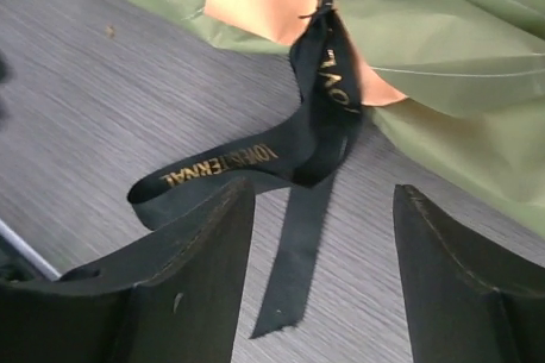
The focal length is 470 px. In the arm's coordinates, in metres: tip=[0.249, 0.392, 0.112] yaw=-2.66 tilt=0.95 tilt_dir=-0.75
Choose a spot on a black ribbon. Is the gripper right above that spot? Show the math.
Black ribbon: at (298, 155)
Where the gripper would land: (402, 176)
Gap right in the picture ~ -0.038 m
Gap up in the picture ~ 0.011 m
Picture right, in the arm's axes = (cos(yaw), sin(yaw)) = (cos(-2.66), sin(-2.66)) = (-0.886, -0.463)
Picture up, in the arm's axes = (-sin(yaw), cos(yaw)) = (0.463, -0.886)
Move = gap right * picture right + gap up * picture up = -0.038 * (-0.886, -0.463) + 0.011 * (0.463, -0.886) = (0.039, 0.008) m
Goal = tip + move = (0.249, 0.392) + (0.039, 0.008) = (0.288, 0.400) m
Length of the move = sqrt(0.039**2 + 0.008**2) = 0.040 m
Lined up (within 0.02 m)? 0.040 >= 0.02, so no
